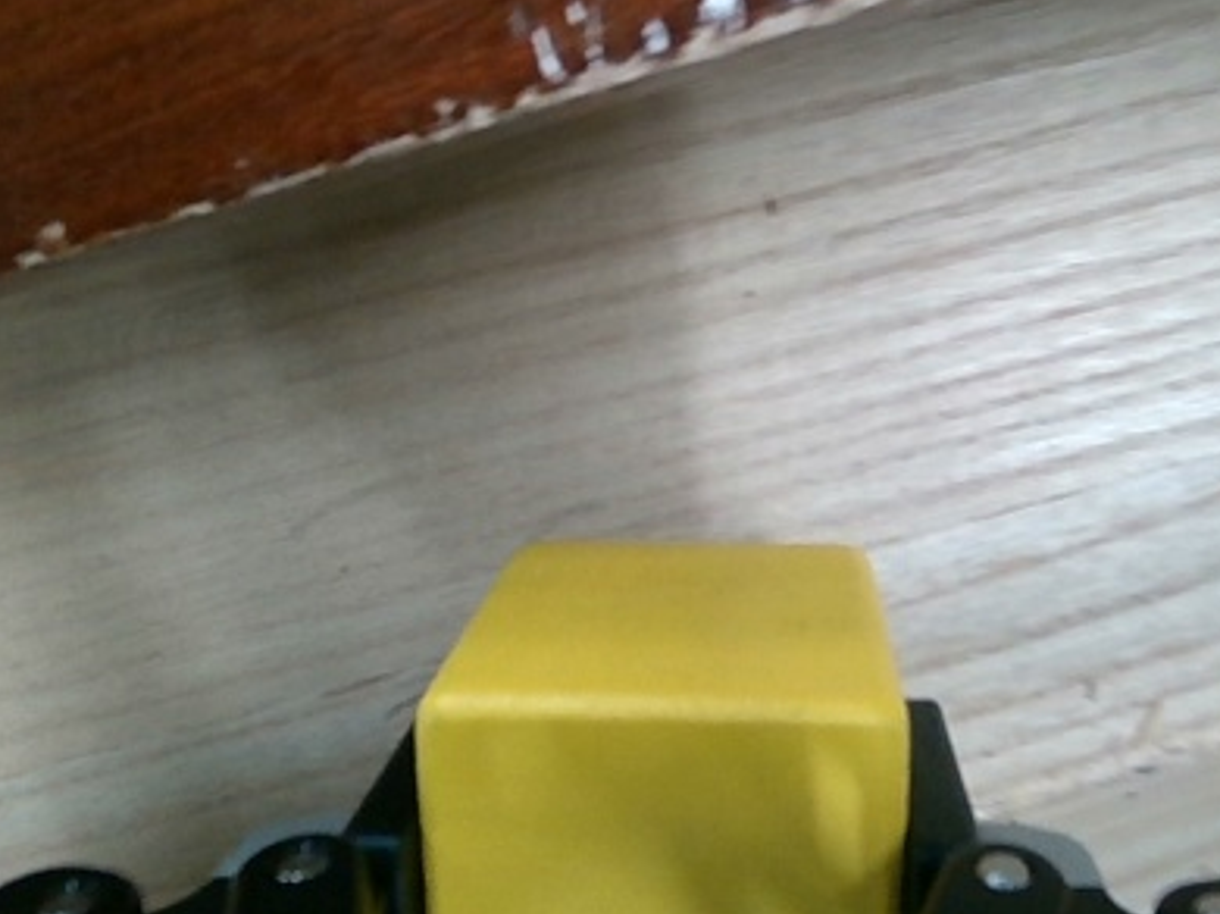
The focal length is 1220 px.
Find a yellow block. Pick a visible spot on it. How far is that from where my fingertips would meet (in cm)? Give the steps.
Where the fingertips would meet: pixel (691, 765), depth ~ 16.4 cm
Yellow block: pixel (661, 727), depth ~ 12.0 cm
Ahead = object depth - fingertip depth = 12.0 - 16.4 = -4.4 cm
Right of the fingertips ~ 0.0 cm
Down from the fingertips ~ -2.0 cm
Distance = sqrt(ahead**2 + right**2 + down**2) = sqrt((-4.4)**2 + 0.0**2 + (-2.0)**2) = 4.8 cm
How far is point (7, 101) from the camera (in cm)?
12.7
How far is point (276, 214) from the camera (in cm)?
21.1
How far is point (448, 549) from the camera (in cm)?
21.7
